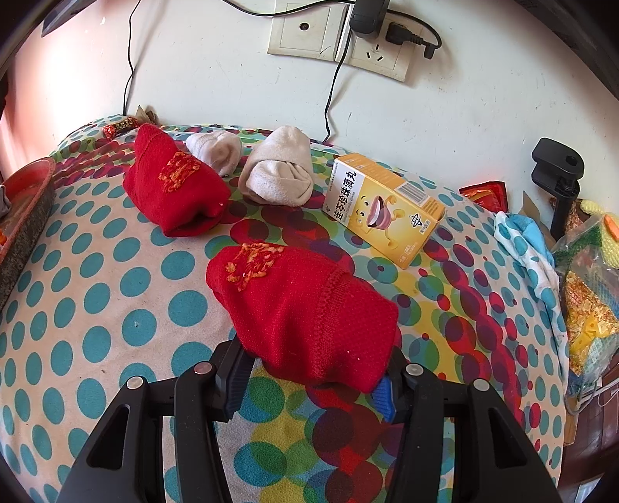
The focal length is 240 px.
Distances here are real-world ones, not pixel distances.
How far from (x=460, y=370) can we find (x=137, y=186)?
10.46 inches

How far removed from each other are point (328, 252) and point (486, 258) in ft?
0.586

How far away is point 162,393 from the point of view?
61mm

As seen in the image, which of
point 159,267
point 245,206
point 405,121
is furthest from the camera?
point 405,121

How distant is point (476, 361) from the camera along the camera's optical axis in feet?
0.410

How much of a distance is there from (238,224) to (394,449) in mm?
179

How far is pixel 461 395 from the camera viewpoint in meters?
0.061

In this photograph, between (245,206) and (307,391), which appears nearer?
(307,391)

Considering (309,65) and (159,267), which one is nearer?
(159,267)

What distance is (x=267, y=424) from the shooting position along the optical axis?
90mm

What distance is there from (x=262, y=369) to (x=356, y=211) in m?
0.126

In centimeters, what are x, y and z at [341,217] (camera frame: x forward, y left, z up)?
(18.9, -2.6, 2.7)

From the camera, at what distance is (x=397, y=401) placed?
0.063 m

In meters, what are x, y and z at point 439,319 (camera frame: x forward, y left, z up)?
(0.146, -0.091, -0.047)

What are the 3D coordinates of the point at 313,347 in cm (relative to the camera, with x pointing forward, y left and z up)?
(8.3, -0.1, -3.5)

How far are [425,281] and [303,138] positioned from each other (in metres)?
0.151

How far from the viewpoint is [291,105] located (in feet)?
0.884

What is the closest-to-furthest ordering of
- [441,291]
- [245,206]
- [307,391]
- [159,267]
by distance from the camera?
1. [307,391]
2. [159,267]
3. [441,291]
4. [245,206]

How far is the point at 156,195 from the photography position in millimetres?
133

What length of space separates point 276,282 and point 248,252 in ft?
0.078

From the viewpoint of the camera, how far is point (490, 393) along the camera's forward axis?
53 millimetres

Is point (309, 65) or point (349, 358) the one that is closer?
point (349, 358)

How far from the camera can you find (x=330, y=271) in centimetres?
9.4
